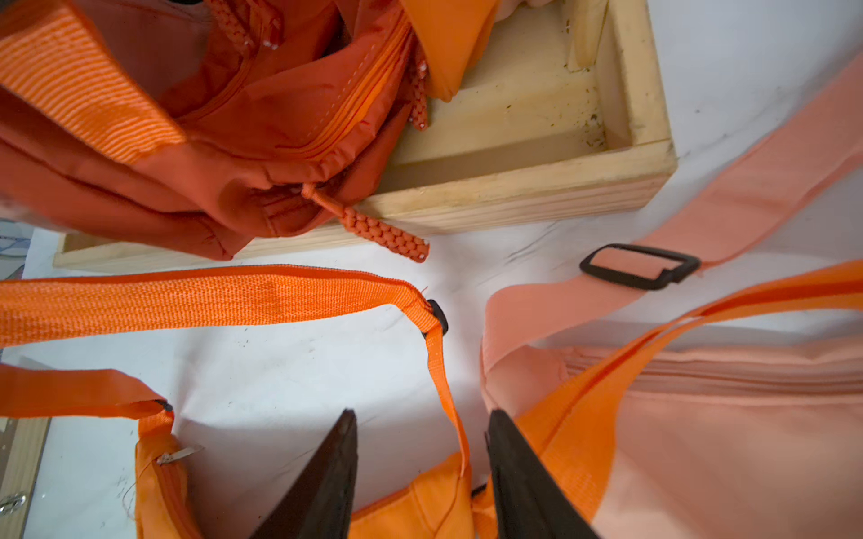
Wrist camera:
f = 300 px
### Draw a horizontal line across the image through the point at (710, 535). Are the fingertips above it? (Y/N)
Y

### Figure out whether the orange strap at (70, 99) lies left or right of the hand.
Left

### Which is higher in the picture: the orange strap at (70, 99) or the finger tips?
The orange strap at (70, 99)

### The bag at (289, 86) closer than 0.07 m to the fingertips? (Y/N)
N

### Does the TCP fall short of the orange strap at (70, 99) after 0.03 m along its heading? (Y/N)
Y

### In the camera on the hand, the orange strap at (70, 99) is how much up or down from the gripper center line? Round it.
0.09 m up

